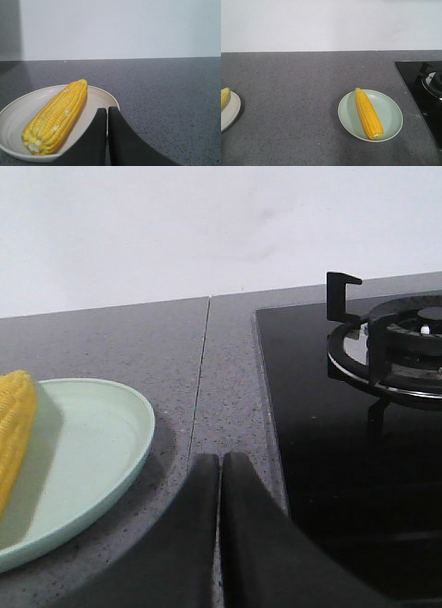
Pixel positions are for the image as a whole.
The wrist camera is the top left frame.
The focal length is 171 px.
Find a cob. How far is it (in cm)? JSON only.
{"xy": [56, 115], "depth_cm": 24.5}
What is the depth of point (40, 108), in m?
0.314
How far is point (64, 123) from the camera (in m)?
0.244
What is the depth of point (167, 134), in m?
0.262
